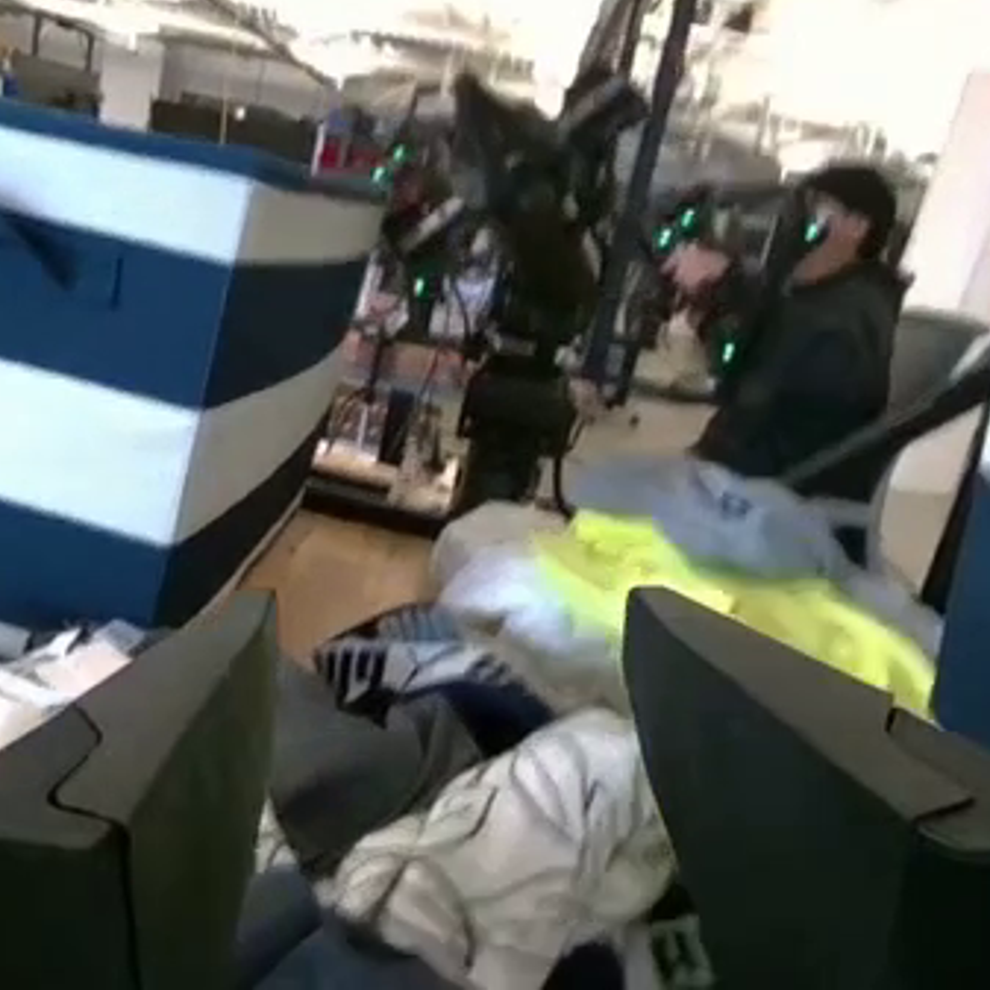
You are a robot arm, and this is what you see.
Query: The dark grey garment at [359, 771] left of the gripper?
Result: yes
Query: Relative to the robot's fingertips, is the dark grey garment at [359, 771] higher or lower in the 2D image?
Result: lower
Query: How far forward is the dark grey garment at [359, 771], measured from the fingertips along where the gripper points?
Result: about 175 mm
